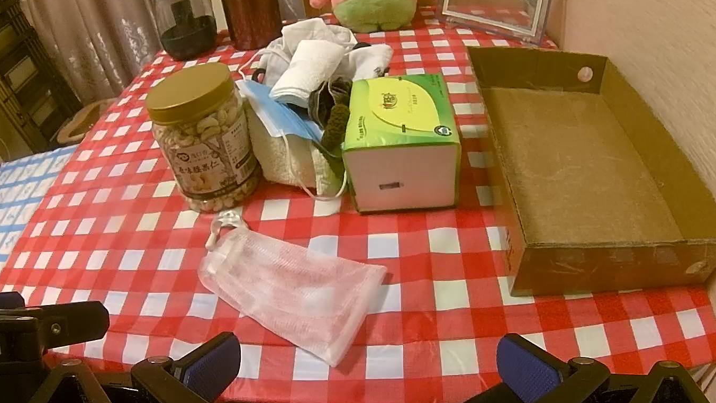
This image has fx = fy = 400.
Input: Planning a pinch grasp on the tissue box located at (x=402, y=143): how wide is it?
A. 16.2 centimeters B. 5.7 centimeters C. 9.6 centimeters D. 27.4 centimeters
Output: C. 9.6 centimeters
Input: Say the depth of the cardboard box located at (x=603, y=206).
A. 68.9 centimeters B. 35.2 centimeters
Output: B. 35.2 centimeters
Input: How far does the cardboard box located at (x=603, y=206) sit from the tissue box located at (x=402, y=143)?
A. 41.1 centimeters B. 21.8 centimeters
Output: B. 21.8 centimeters
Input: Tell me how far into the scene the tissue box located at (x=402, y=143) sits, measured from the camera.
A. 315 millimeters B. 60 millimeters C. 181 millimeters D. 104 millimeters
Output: A. 315 millimeters
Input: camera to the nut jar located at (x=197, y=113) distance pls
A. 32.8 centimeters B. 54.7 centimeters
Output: A. 32.8 centimeters
